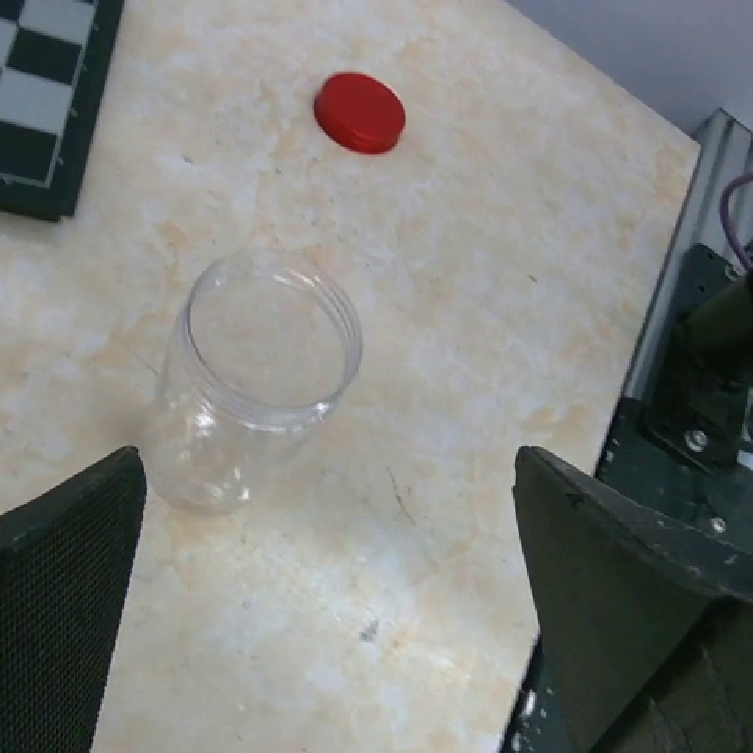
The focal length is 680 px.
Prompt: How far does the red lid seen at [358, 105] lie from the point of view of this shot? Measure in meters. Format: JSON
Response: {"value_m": 0.46}

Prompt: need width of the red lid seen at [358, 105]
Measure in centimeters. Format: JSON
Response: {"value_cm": 6}

